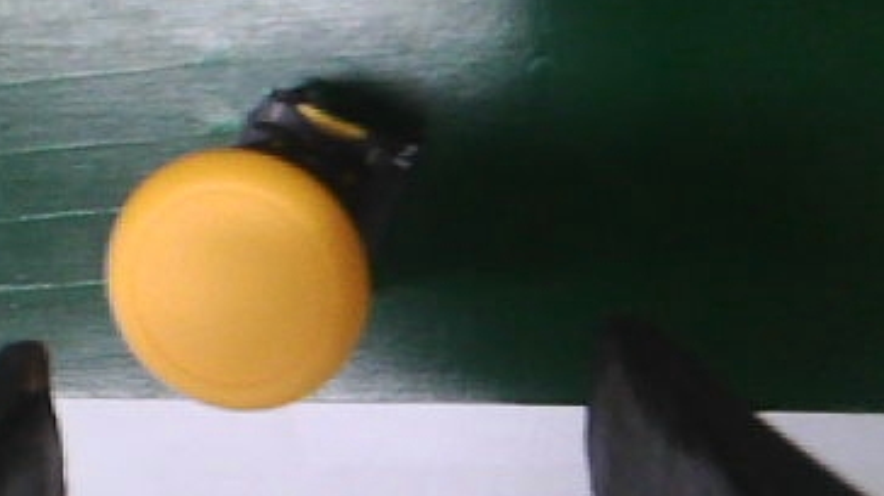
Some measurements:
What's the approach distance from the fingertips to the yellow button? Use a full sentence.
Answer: The yellow button lies ahead of the gripper tips, along the gripper axis, by 6.1 centimetres.
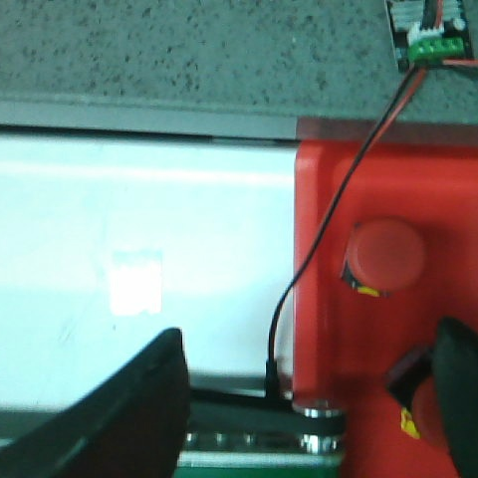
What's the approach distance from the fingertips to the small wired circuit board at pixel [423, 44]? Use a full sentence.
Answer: The small wired circuit board lies ahead of the gripper tips, along the gripper axis, by 12.7 centimetres.
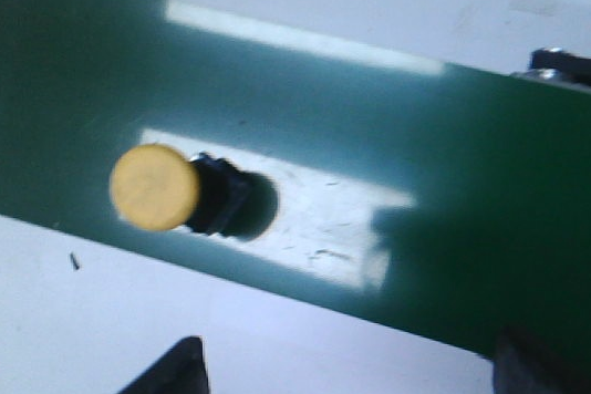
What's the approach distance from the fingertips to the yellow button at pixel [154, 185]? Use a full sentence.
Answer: The yellow button at pixel [154, 185] lies ahead of the gripper tips, along the gripper axis, by 12.2 centimetres.
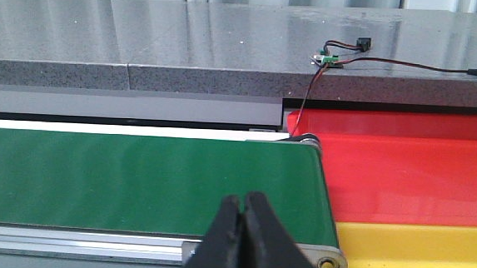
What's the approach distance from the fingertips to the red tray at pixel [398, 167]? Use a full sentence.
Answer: The red tray lies ahead of the gripper tips, along the gripper axis, by 36.4 centimetres.
